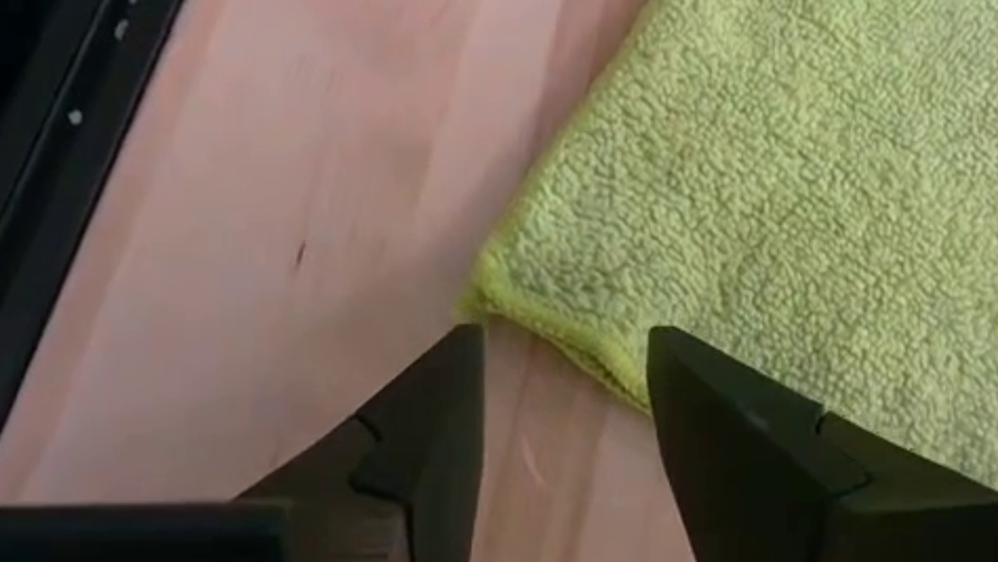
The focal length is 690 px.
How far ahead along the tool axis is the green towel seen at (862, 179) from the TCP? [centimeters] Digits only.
4.6
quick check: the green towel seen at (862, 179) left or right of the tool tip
right
